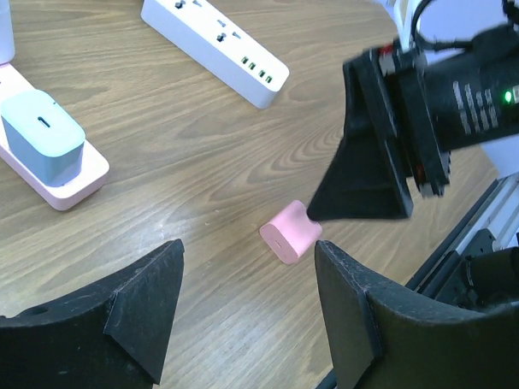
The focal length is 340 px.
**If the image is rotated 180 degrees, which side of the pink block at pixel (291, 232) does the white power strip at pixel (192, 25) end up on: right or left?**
right

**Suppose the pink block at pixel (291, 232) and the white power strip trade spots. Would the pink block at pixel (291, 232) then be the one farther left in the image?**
yes

